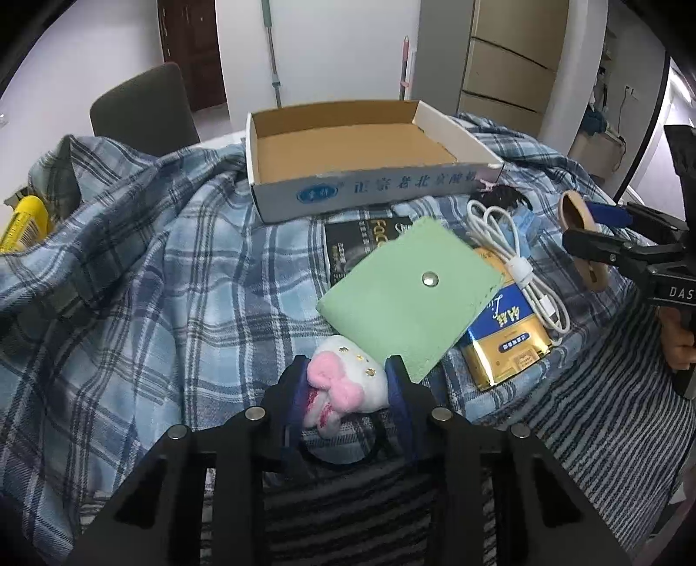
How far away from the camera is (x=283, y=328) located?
14.8 cm

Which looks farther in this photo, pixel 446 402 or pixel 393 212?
pixel 393 212

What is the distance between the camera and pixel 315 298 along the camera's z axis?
0.165m

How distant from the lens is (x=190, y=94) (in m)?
2.358

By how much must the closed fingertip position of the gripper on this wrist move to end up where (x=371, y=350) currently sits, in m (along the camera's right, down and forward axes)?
(0.012, -0.006, 0.001)

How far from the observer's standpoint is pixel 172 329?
137 millimetres

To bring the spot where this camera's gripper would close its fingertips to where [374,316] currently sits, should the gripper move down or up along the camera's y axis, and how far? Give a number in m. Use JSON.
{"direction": "up", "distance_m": 0.023}

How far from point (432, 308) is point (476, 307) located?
2.8 centimetres

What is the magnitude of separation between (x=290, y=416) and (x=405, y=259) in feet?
0.362

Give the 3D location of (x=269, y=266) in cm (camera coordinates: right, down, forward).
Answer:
(-5.4, -1.9, 18.0)

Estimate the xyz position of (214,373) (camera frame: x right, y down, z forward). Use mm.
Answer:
(-75, 45, 132)

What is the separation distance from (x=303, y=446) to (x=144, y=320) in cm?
11.5

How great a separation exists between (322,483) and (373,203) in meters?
0.204

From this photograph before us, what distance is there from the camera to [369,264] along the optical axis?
0.506 feet

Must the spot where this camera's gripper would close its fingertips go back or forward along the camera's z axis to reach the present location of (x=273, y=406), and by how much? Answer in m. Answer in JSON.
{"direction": "back", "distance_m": 0.046}

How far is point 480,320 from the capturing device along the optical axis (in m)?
0.142

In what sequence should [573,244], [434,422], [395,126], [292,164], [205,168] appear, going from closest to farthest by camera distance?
[434,422] < [573,244] < [205,168] < [292,164] < [395,126]

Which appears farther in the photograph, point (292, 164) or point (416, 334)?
point (292, 164)

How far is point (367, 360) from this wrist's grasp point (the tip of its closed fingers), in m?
0.013

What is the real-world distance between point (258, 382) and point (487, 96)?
1217mm

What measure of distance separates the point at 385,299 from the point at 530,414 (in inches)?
4.09

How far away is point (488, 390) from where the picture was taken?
129mm

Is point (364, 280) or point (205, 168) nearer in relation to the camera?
point (364, 280)

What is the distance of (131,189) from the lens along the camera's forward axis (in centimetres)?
15.1

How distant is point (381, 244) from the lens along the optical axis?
16.8 cm

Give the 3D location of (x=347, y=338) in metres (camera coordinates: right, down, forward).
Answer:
(0.000, 0.023, 0.137)

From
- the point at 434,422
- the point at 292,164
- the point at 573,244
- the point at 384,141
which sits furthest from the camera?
the point at 384,141
